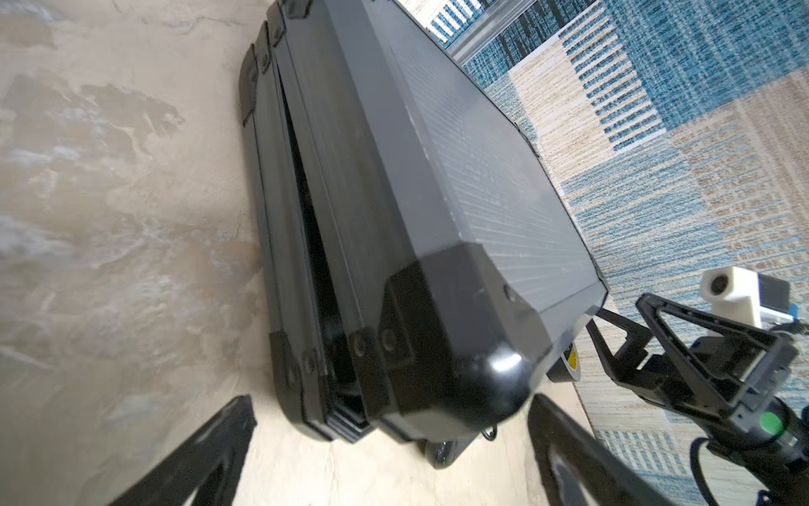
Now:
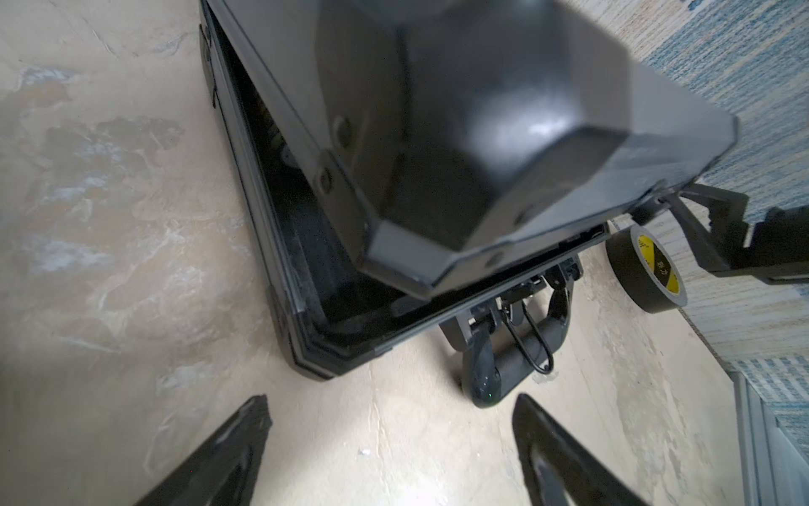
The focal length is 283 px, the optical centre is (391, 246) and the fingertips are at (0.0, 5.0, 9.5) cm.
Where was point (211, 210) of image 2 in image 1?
[198, 215]
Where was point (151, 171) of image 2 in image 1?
[138, 157]
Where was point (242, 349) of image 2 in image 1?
[206, 381]
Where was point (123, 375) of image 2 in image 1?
[57, 399]
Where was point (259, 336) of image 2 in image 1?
[226, 367]
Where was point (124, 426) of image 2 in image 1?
[48, 465]
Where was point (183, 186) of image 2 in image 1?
[171, 182]
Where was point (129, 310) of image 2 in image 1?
[80, 318]
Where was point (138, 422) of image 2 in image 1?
[66, 461]
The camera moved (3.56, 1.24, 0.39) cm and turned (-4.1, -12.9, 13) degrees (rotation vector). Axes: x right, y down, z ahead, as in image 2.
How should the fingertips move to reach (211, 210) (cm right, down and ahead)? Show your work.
Same point in image 1: (198, 215)
Lens distortion: small
With the camera's turn undone = (198, 215) rotated by (4.1, 12.9, -13) degrees = (275, 232)
Shift in x = 275 - 211 = 64 px
Pixels from centre = 275 - 391 = -116 px
Depth = (focal length × move right - pixels from centre × move ahead) / shift = (283 × 3.56 - (-116) × 0.39) / 64 = (1007.48 - (-45.24)) / 64 = 1052.72 / 64 = 16.4 cm
Right of the camera = (x - centre x) × depth / focal length = (211 - 391) × 16.4 / 283 = -10.4 cm
Down from the camera = (y - centre y) × depth / focal length = (210 - 246) × 16.4 / 283 = -2.1 cm
From the fingertips = (right, down, depth) - fingertips = (-10.4, -2.1, 16.4) - (0.0, 5.0, 9.5) = (-10.4, -7.1, 6.9) cm
If I closed now, would that point be between the fingertips? no
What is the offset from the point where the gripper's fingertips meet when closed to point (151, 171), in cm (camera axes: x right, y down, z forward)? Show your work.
Same point in image 1: (138, 157)
Lens distortion: small
With the camera's turn undone = (138, 157) rotated by (4.1, 12.9, -13) degrees = (219, 195)
Shift in x = 219 - 151 = 68 px
Pixels from centre = 219 - 391 = -172 px
Depth = (focal length × move right - pixels from centre × move ahead) / shift = (283 × 3.56 - (-172) × 0.39) / 68 = (1007.48 - (-67.08)) / 68 = 1074.56 / 68 = 15.8 cm
Right of the camera ≈ -13.4 cm
Down from the camera ≈ -3.9 cm
From the fingertips = (right, down, depth) - fingertips = (-13.4, -3.9, 15.8) - (0.0, 5.0, 9.5) = (-13.4, -8.9, 6.3) cm
If I closed now, would that point be between the fingertips? no
